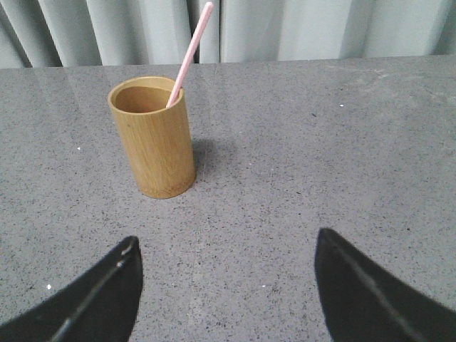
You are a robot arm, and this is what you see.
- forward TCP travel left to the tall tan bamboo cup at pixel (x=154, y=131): 0.256 meters.
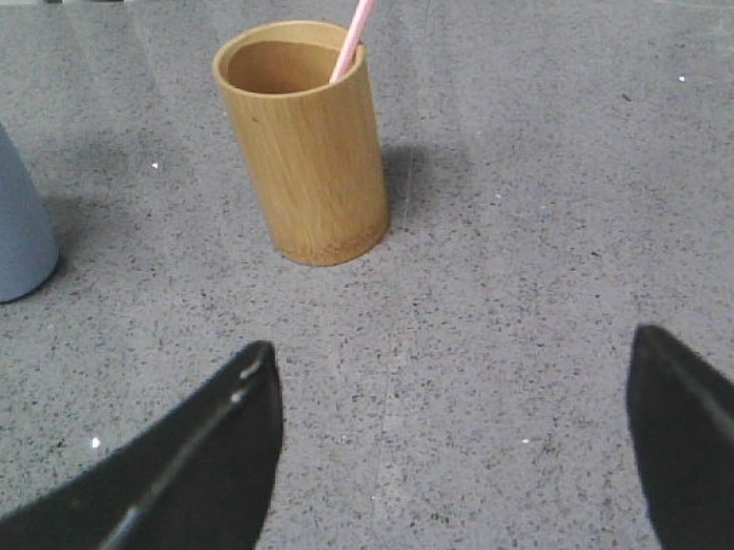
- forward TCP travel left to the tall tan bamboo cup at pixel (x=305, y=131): 0.255 meters.
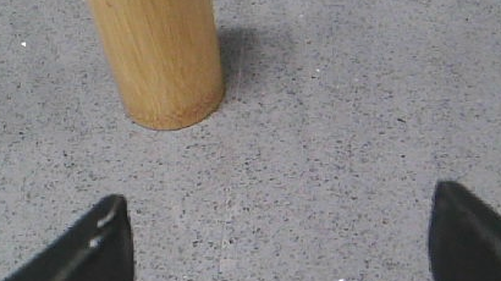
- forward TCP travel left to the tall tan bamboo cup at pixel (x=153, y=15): 0.255 meters.
